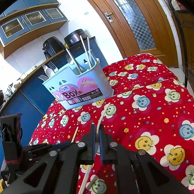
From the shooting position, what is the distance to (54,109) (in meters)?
0.414

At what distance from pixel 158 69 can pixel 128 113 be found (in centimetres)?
18.8

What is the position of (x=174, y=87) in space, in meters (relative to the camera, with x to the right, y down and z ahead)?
(0.174, -0.026, 0.151)

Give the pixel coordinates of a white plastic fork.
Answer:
[54,67]

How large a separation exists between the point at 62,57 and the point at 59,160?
0.940 meters

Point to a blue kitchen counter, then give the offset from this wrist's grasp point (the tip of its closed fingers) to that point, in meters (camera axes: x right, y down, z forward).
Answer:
(21, 107), offset (-0.566, 0.021, 0.381)

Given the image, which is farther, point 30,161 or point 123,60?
point 123,60

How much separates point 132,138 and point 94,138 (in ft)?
0.261

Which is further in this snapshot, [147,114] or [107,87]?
[107,87]

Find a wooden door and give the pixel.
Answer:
[140, 26]

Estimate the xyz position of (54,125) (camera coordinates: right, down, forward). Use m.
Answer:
(-0.151, 0.098, 0.285)

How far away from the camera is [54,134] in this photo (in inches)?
10.09

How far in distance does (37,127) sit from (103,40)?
1.403 metres

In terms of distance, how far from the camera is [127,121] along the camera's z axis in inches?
6.46

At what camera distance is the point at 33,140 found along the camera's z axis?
288 mm

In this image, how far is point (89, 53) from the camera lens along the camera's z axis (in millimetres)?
222

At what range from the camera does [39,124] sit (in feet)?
1.201

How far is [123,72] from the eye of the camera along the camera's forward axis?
33.5cm

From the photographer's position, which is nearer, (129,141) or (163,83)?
(129,141)

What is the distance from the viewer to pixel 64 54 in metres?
0.835
